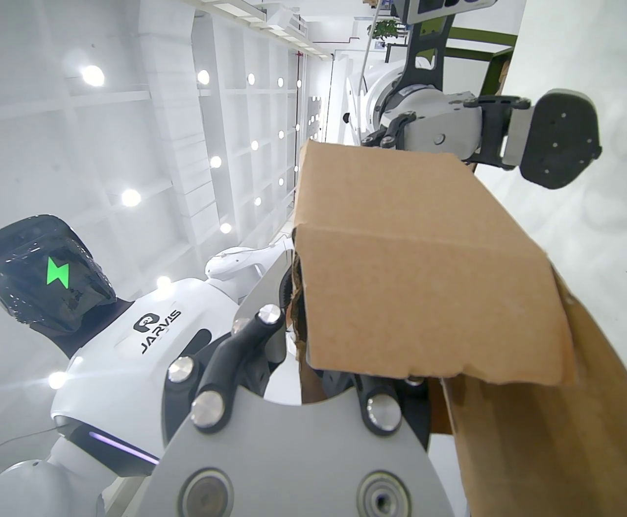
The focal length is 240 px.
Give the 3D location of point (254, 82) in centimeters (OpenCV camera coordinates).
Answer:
(-115.7, -378.1, 505.6)

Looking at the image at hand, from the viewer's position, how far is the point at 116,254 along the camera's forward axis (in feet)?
11.80

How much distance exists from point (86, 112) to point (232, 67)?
2.80 meters

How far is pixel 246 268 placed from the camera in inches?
21.12

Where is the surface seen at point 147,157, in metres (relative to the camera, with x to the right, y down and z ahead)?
(-2.650, -1.545, 3.749)

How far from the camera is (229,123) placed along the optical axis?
463.3 centimetres

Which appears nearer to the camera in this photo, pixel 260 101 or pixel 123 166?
pixel 123 166

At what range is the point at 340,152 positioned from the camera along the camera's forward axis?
0.11 meters

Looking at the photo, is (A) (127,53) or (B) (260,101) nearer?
(A) (127,53)

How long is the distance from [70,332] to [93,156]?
405.6cm

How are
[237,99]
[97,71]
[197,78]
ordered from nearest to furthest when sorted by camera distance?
[97,71]
[197,78]
[237,99]

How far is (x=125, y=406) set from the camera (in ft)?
0.87

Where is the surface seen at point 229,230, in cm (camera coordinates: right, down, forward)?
(-177.7, -43.7, 531.3)

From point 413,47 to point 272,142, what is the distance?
664.4 cm

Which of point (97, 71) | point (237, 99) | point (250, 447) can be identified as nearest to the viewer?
point (250, 447)

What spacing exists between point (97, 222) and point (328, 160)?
445.1cm

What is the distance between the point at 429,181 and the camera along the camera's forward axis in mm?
88

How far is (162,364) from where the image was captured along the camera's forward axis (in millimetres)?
293

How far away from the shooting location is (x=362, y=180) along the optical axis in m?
0.08

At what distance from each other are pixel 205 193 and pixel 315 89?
444.4cm

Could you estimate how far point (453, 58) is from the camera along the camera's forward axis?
73.2cm

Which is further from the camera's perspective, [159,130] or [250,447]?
[159,130]

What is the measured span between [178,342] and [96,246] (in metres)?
4.21
